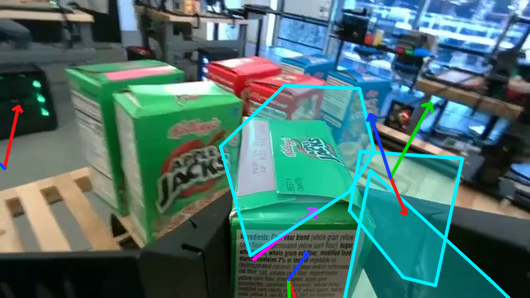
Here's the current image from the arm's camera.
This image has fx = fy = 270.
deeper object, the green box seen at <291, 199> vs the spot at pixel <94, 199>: The spot at pixel <94, 199>.
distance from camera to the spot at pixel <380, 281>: 3.0 inches.
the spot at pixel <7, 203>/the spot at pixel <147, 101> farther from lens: The spot at pixel <7, 203>.
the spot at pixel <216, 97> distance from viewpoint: 6.9 inches.
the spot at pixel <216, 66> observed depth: 9.7 inches.
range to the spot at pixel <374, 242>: 3.1 inches.
